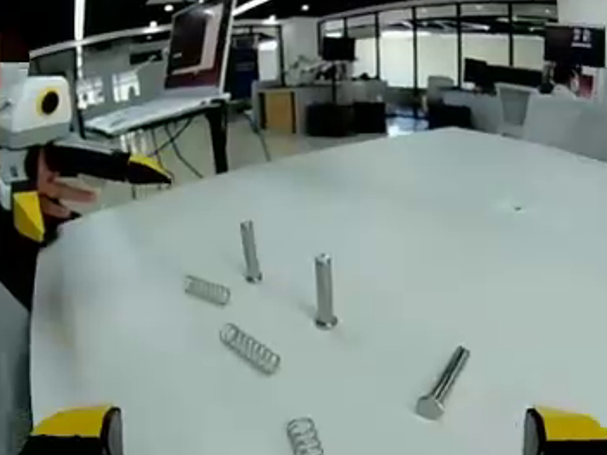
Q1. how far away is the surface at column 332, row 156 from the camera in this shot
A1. 796 mm

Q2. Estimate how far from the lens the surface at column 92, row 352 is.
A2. 253 mm

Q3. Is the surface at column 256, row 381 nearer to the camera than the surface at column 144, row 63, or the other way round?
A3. The surface at column 256, row 381

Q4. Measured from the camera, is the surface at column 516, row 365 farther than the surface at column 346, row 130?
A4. No

